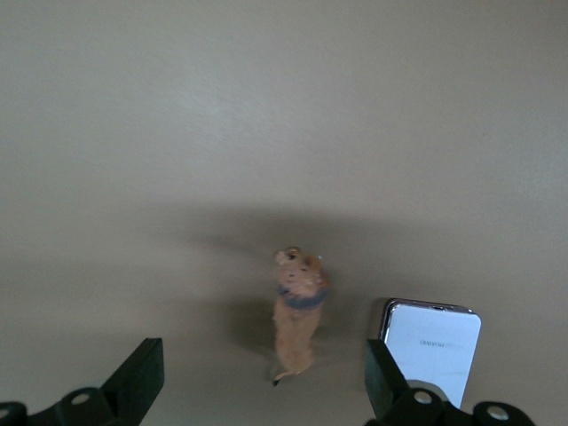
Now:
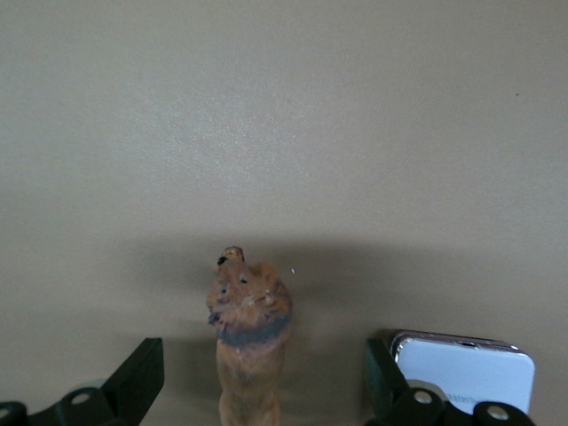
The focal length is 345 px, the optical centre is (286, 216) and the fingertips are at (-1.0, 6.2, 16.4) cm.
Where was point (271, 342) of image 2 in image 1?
[318, 305]
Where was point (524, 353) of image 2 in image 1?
[475, 314]
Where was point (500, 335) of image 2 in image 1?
[461, 301]
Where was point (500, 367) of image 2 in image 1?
[458, 324]
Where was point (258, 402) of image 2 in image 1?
[304, 342]
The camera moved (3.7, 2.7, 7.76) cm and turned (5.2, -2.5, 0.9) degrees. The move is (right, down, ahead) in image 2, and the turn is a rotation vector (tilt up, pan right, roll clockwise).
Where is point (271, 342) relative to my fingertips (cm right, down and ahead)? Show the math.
Same point in image 1: (318, 305)
Lens distortion: small
Corrected for the turn = (318, 305) rotated by (-5.2, 2.5, -0.9) degrees = (336, 339)
Disparity in x = 336 - 271 = 65 px
Pixels from centre = 336 - 286 = 50 px
Depth = (focal length × move right - pixels from centre × move ahead) / disparity = (345 × 3.7 - 50 × 7.76) / 65 = (1276.5 - 388) / 65 = 888.5 / 65 = 13.7 cm
Right of the camera = (x - centre x) × depth / focal length = (271 - 286) × 13.7 / 345 = -0.6 cm
Down from the camera = (y - centre y) × depth / focal length = (342 - 216) × 13.7 / 345 = 5.0 cm
Offset = (right, down, depth) - fingertips = (-0.6, 5.0, 13.7) - (-1.0, 6.2, 16.4) = (0.4, -1.2, -2.7) cm
If I closed now, would that point be between the fingertips? maybe
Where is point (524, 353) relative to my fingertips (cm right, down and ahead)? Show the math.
Same point in image 1: (475, 314)
Lens distortion: small
Corrected for the turn = (475, 314) rotated by (-5.2, 2.5, -0.9) degrees = (503, 349)
Disparity in x = 503 - 524 = -21 px
Pixels from centre = 503 - 286 = 217 px
Depth = (focal length × move right - pixels from centre × move ahead) / disparity = (345 × 3.7 - 217 × 7.76) / (-21) = (1276.5 - 1683.92) / (-21) = -407.42 / (-21) = 19.4 cm
Right of the camera = (x - centre x) × depth / focal length = (524 - 286) × 19.4 / 345 = 13.4 cm
Down from the camera = (y - centre y) × depth / focal length = (353 - 216) × 19.4 / 345 = 7.7 cm
Offset = (right, down, depth) - fingertips = (13.4, 7.7, 19.4) - (-1.0, 6.2, 16.4) = (14.4, 1.5, 3.0) cm
If I closed now, would that point be between the fingertips? no
